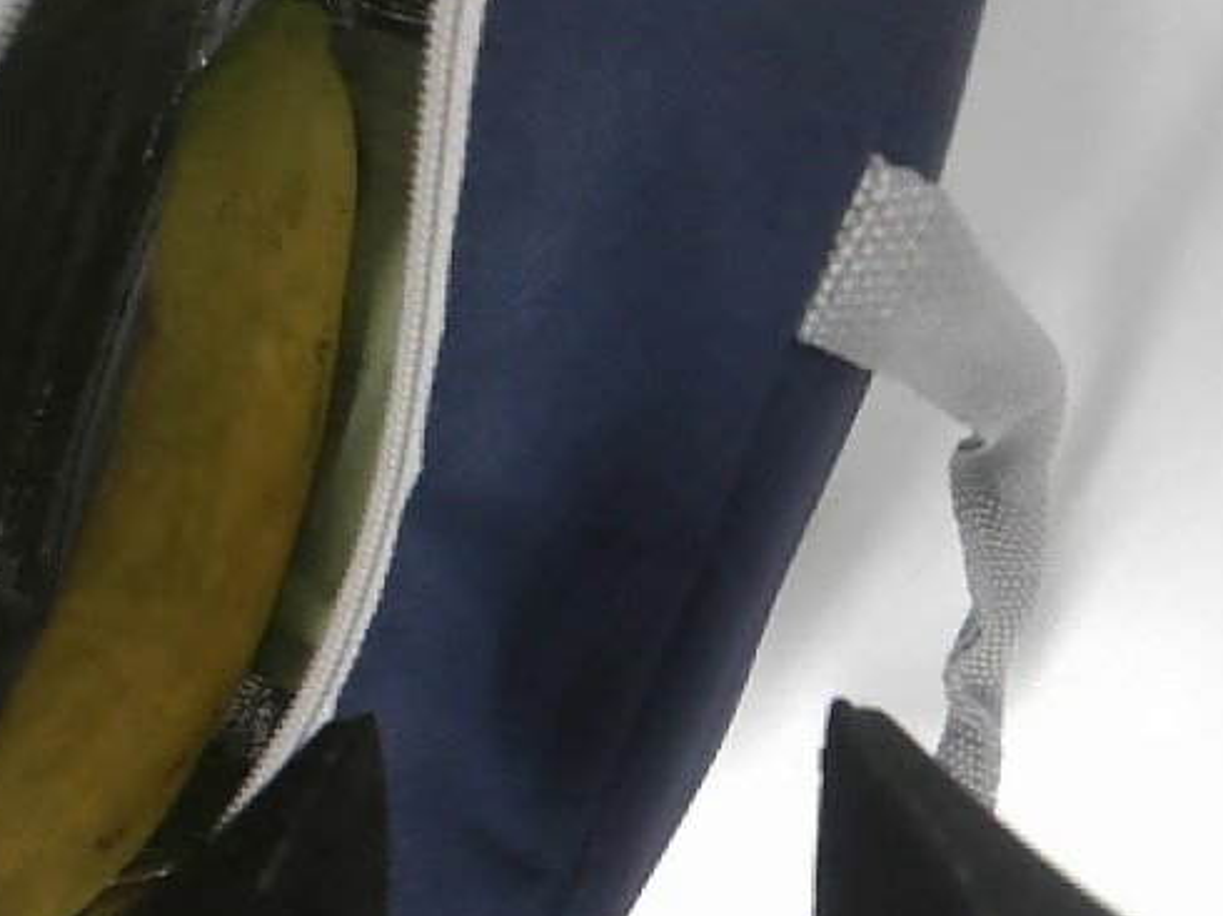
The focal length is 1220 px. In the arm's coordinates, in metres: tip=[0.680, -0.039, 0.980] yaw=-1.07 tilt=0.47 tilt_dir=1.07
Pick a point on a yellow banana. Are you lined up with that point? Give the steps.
Yellow banana: pixel (61, 794)
Going straight down, the gripper lands at: (786, 618)
Offset right in the image ≈ -0.120 m
Offset up in the image ≈ -0.023 m
Image right, in the arm's axes = (cos(yaw), sin(yaw)) = (cos(-1.07), sin(-1.07)) = (0.480, -0.877)
Image up, in the arm's axes = (-sin(yaw), cos(yaw)) = (0.877, 0.480)
Move = offset right × image right + offset up × image up = -0.120 × (0.480, -0.877) + (-0.023) × (0.877, 0.480) = (-0.078, 0.094) m
Target = tip + move = (0.680, -0.039) + (-0.078, 0.094) = (0.602, 0.055) m
Length of the move = √((-0.078)² + 0.094²) = 0.122 m
Lined up (within 0.02 m)? 0.122 ≥ 0.02, so no
